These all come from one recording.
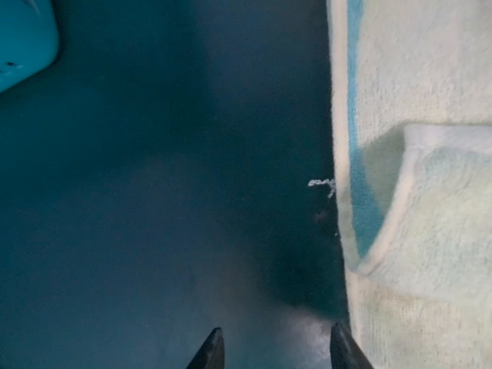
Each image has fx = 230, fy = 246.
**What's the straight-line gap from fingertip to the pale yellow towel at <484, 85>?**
12.2 cm

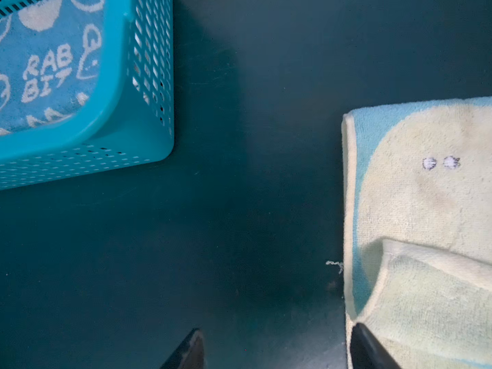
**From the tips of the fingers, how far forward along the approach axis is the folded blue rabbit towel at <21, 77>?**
19.0 cm

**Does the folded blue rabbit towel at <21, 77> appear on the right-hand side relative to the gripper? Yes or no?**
no

